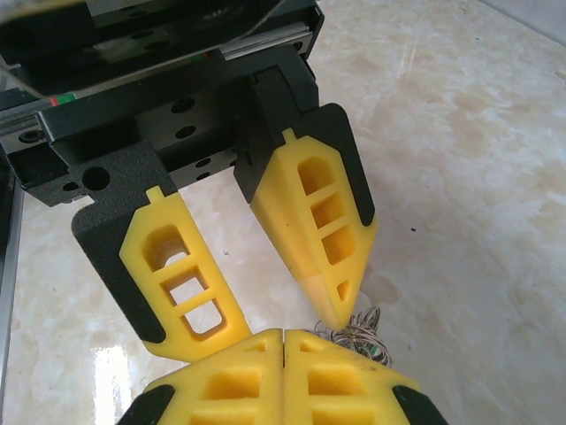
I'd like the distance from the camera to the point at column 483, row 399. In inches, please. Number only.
8.8
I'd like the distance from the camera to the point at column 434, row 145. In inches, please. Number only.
14.6
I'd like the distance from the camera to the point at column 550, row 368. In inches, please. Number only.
9.2
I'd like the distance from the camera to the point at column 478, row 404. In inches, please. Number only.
8.8
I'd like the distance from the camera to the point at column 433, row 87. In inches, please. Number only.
17.1
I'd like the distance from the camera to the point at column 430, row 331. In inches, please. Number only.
9.9
